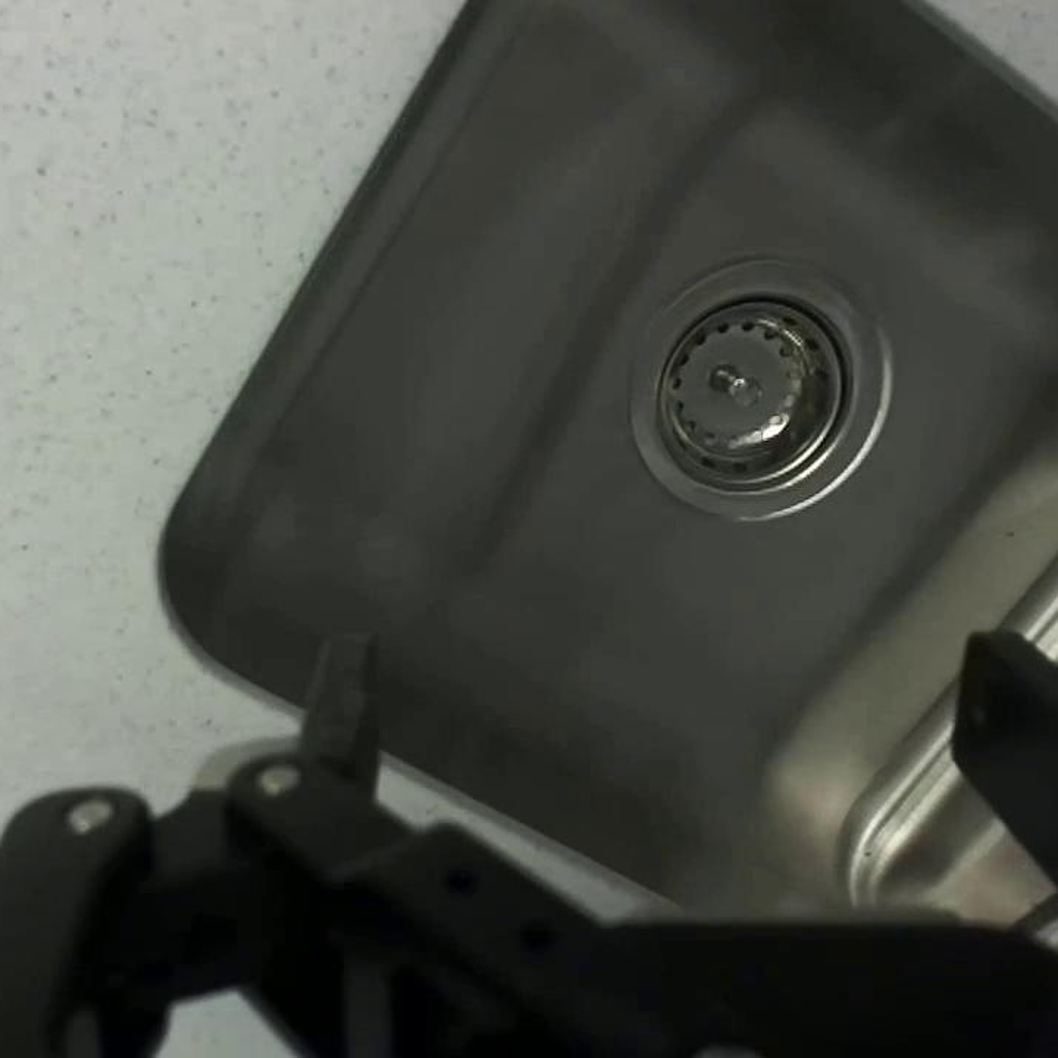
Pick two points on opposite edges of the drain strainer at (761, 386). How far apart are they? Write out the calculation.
True span ≈ 11.1 cm
Edge pixels: (654, 475), (857, 308)
Span in the image = √((857 - 654)² + (475 - 308)²) = 263 px
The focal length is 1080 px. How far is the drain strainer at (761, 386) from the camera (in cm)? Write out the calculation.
Depth = focal length × true span / span in the image = 1080 × 11.1 / 263 = 45.6 cm
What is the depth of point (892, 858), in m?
0.516
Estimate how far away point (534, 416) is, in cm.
44.1
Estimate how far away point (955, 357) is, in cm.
47.2
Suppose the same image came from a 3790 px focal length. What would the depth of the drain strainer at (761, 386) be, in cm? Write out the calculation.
Depth = focal length × true span / span in the image = 3790 × 11.1 / 263 = 160.0 cm
